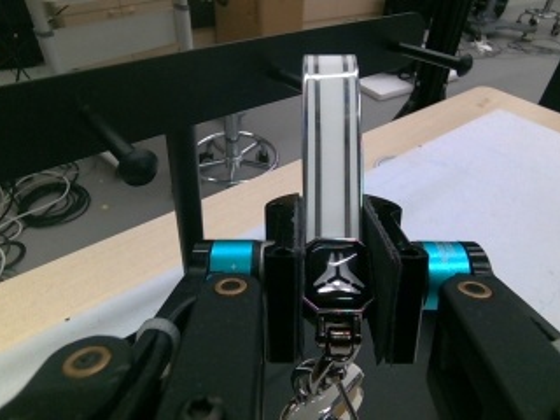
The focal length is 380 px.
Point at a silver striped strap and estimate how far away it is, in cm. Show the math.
Position in the image: (331, 132)
Edges: (303, 148), (359, 148)
Size in pixels = 359 − 303 = 56 px
True size ≈ 1.5 cm
Depth = focal length × true size ÷ size in pixels = 380 × 1.5 ÷ 56 = 10.2 cm
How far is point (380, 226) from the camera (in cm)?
8.8
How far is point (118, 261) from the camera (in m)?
0.325
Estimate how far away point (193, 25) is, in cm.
216.1
